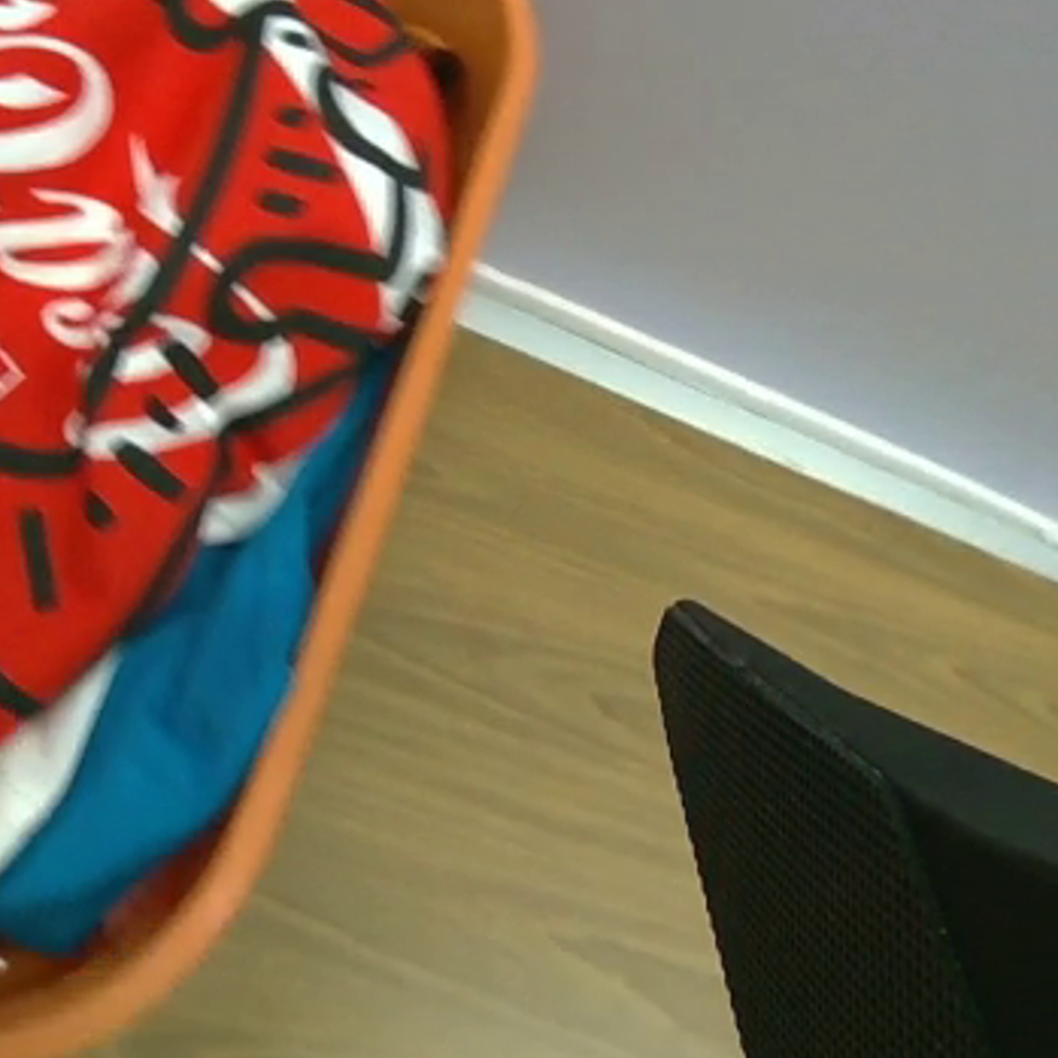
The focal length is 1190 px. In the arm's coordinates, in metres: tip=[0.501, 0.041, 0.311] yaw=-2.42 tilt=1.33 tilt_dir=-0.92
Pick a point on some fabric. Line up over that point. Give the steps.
Fabric: pixel (195, 692)
Going straight down, the gripper lands at: (173, 816)
Error right in the image ≈ 0.003 m
Error up in the image ≈ 0.029 m
Image right, in the arm's axes = (cos(yaw), sin(yaw)) = (cos(-2.42), sin(-2.42)) = (-0.751, -0.661)
Image up, in the arm's axes = (-sin(yaw), cos(yaw)) = (0.661, -0.751)
Move = error right × image right + error up × image up = 0.003 × (-0.751, -0.661) + 0.029 × (0.661, -0.751) = (0.017, -0.024) m
New position = tip + move = (0.501, 0.041) + (0.017, -0.024) = (0.518, 0.017) m
Length of the move = √(0.017² + (-0.024)²) = 0.029 m
Lined up before the move (within 0.02 m)? 0.029 ≥ 0.02, so no
